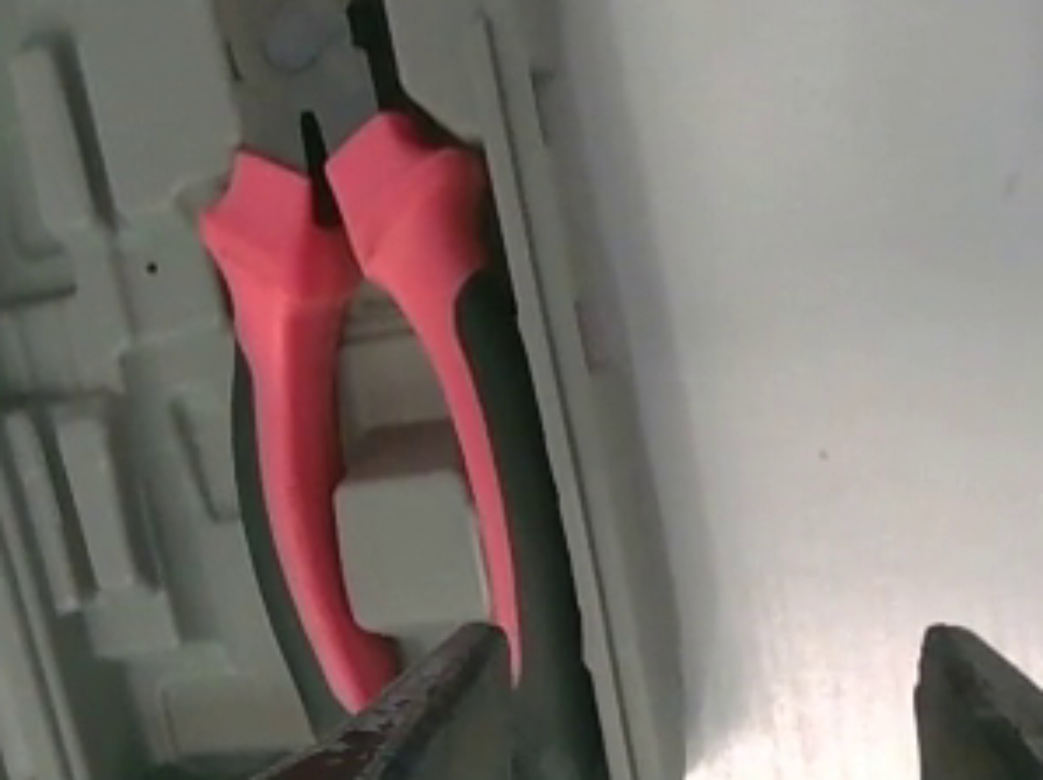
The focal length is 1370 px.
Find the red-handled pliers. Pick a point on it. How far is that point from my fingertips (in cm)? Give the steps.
Where the fingertips would meet: pixel (711, 647), depth ≈ 14.9 cm
Red-handled pliers: pixel (341, 197), depth ≈ 20.3 cm
Ahead = object depth − fingertip depth = 20.3 − 14.9 = 5.4 cm
Right of the fingertips ≈ -5.6 cm
Down from the fingertips ≈ -6.1 cm
Distance = √(ahead² + right² + down²) = √(5.4² + (-5.6)² + (-6.1)²) = 9.9 cm
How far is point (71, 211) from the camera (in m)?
0.223
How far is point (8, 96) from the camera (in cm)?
22.8
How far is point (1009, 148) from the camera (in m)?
0.197
